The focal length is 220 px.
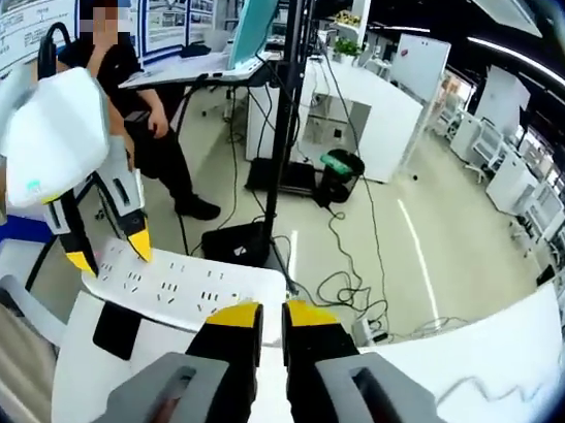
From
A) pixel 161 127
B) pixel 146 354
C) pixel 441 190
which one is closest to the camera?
pixel 146 354

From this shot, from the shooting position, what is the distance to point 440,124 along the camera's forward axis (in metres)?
3.04

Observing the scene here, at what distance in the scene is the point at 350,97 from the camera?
4.046 feet

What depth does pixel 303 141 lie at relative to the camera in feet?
6.20

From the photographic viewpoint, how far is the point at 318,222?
51.48 inches

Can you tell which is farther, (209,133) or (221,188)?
(209,133)

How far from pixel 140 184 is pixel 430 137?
13.489ft

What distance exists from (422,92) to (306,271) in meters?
1.71

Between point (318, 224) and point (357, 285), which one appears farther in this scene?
point (318, 224)

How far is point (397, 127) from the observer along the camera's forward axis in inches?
51.59

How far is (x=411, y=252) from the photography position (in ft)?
4.02

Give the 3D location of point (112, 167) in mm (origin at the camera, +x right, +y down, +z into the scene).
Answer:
(-128, -32, 125)

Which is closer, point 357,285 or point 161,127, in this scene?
point 161,127

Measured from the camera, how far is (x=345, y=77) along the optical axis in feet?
4.37

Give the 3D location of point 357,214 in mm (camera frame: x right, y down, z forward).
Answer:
(508, 20, 1407)

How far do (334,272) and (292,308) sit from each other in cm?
104.9

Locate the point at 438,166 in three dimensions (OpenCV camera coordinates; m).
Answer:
(2.008, -0.551, 2.223)

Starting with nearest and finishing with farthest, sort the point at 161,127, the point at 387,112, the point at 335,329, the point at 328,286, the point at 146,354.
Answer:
1. the point at 335,329
2. the point at 146,354
3. the point at 161,127
4. the point at 328,286
5. the point at 387,112

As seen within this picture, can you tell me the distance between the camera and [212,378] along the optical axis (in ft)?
0.15

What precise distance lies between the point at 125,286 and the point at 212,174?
4.668ft

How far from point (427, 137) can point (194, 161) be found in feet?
11.59

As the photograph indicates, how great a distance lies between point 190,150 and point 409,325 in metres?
2.00

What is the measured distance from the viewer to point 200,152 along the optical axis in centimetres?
168.7
